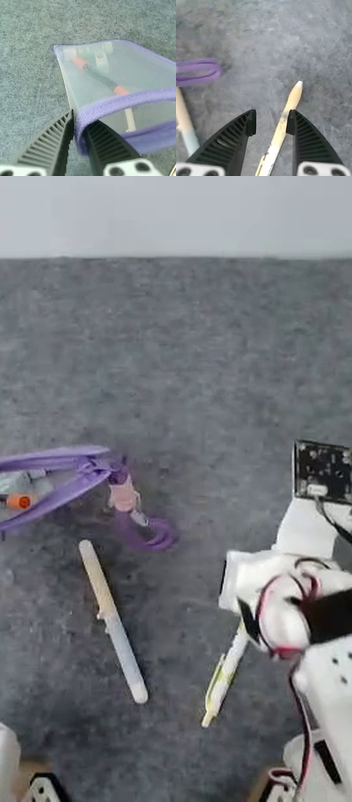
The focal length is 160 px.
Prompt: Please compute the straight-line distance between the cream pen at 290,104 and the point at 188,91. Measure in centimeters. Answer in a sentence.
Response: Between the cream pen at 290,104 and the point at 188,91, the distance is 12.6 cm.

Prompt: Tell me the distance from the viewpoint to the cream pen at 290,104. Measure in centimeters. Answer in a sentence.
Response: Relative to the camera, the cream pen at 290,104 sits at a depth of 16.9 cm.

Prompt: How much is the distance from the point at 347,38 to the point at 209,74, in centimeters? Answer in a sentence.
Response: The distance separating the point at 347,38 and the point at 209,74 is roughly 15.8 cm.

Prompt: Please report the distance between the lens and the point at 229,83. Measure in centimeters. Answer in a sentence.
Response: The distance between the lens and the point at 229,83 is 19.4 cm.

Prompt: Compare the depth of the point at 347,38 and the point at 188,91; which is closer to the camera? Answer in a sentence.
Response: Between the point at 347,38 and the point at 188,91, the lens is nearest to the point at 347,38.

